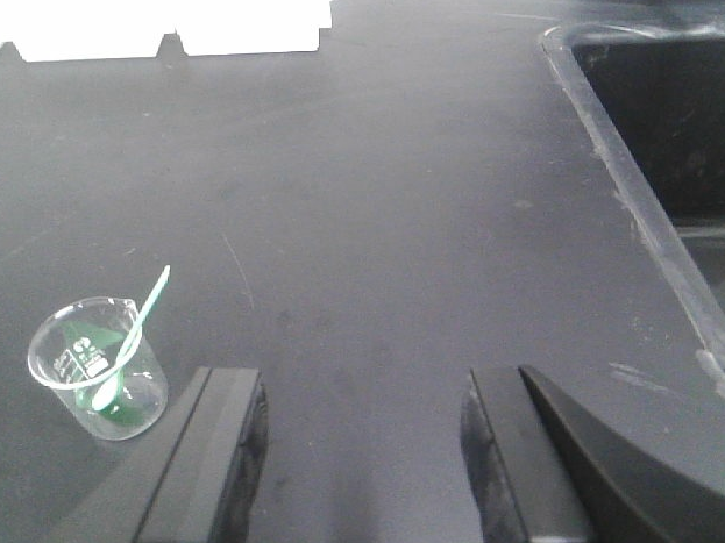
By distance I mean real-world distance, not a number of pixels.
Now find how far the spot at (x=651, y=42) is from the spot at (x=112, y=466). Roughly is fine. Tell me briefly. That's roughly 590 mm.
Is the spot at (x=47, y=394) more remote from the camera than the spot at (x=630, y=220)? No.
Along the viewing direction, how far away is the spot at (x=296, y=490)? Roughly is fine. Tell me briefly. 281 mm or so.
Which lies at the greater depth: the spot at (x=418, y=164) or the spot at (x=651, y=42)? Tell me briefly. The spot at (x=651, y=42), by depth.
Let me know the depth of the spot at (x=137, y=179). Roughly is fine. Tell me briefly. I'd estimate 437 mm.
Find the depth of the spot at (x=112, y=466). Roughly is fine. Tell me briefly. The depth is 307 mm.
